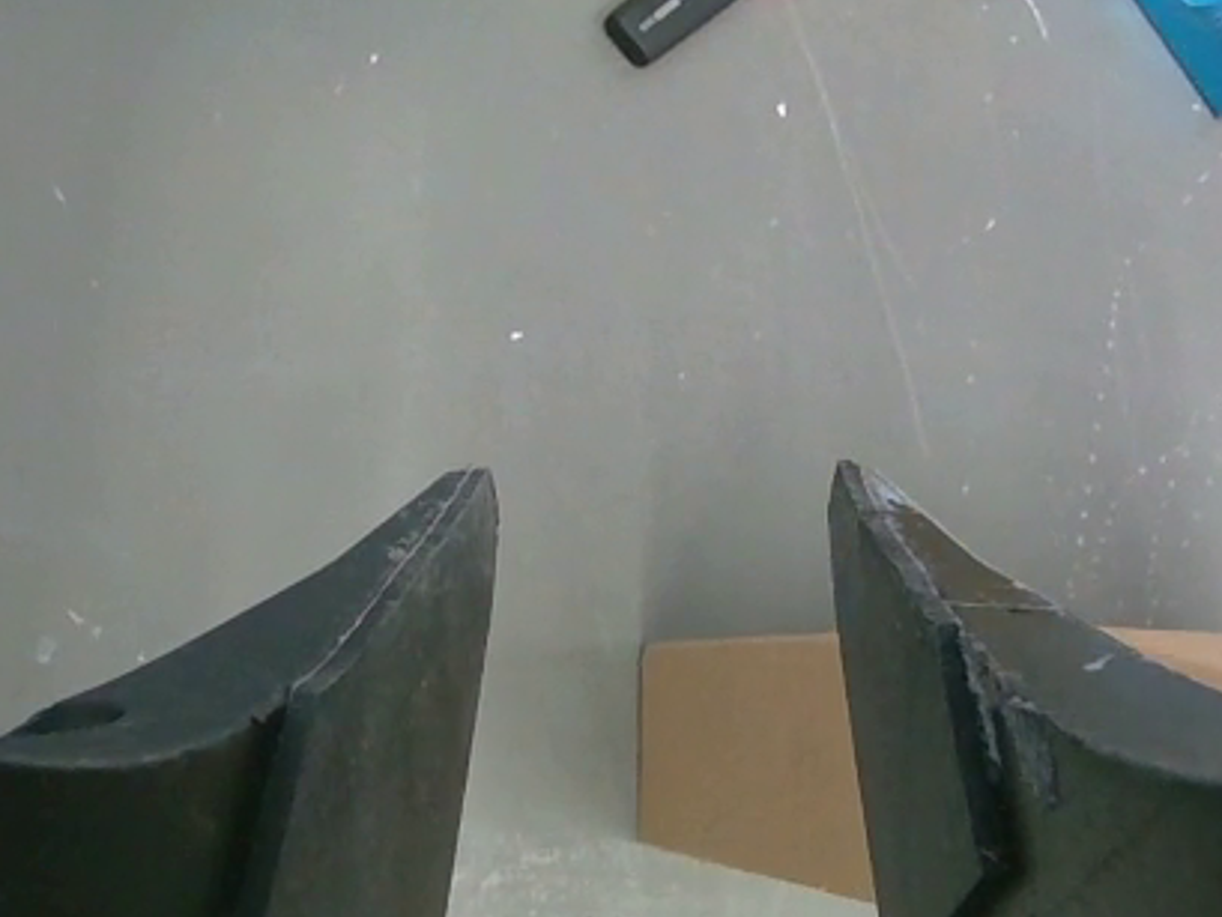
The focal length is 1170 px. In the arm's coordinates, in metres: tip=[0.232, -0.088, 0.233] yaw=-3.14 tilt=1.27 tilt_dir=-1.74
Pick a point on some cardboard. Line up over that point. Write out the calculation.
Cardboard: at (745, 718)
Where the gripper would land: (296, 652)
Gap right in the image: about 0.113 m
Gap up in the image: about -0.017 m
Image right, in the arm's axes = (cos(yaw), sin(yaw)) = (cos(-3.14), sin(-3.14)) = (-1.000, -0.002)
Image up, in the arm's axes = (-sin(yaw), cos(yaw)) = (0.002, -1.000)
Move = gap right * image right + gap up * image up = 0.113 * (-1.000, -0.002) + (-0.017) * (0.002, -1.000) = (-0.113, 0.017) m
New position = tip + move = (0.232, -0.088) + (-0.113, 0.017) = (0.119, -0.071) m
Length of the move = sqrt((-0.113)^2 + 0.017^2) = 0.114 m
Lined up already (within 0.02 m)? 0.114 >= 0.02, so no
